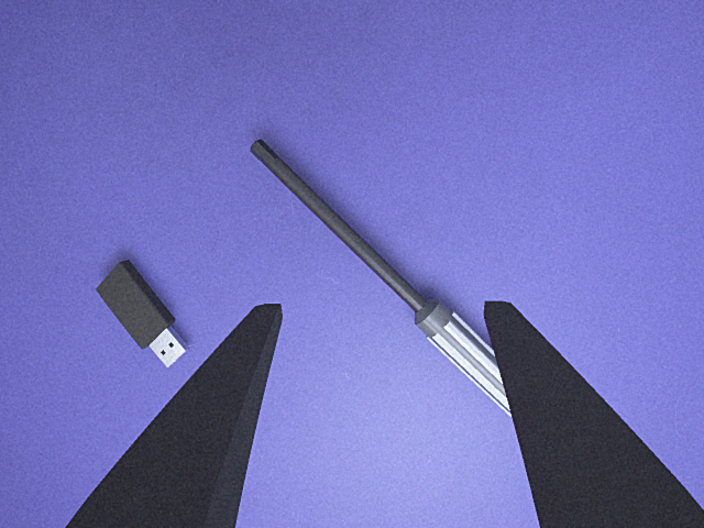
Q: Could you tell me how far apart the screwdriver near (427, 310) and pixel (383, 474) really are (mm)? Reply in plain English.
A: About 78mm, straight-line.
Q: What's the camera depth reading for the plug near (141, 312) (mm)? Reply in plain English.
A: Roughly 171mm from the viewpoint.
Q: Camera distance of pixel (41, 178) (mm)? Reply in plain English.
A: The depth is 175mm.
